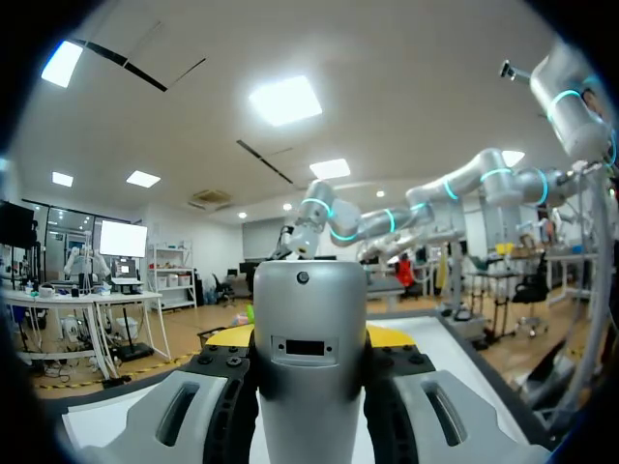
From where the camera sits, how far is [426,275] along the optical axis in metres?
4.561

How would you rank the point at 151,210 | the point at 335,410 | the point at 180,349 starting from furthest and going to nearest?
the point at 151,210 → the point at 180,349 → the point at 335,410

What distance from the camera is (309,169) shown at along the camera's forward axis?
345.8 cm

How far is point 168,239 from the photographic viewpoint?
163.61 inches

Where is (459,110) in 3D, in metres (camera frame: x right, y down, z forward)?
(1.803, -1.592, 1.675)

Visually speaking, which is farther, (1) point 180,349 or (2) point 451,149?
(2) point 451,149

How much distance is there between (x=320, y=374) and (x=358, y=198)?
500.6 cm

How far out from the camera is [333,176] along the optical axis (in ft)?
12.180

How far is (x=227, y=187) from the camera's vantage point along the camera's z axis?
3.764 metres

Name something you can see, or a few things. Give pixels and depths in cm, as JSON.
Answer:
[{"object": "probe", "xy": [310, 357], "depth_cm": 7.3}]

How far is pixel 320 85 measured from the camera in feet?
5.271

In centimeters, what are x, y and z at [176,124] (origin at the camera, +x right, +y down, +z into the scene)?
(-163.9, -137.0, 174.6)

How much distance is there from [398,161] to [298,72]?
240.9 cm

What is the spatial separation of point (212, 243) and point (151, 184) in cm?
279.0

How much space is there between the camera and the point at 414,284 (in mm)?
4478

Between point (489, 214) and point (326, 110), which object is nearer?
point (326, 110)

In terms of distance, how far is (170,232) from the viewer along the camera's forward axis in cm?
423.1

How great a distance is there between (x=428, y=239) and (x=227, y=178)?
11.010 feet
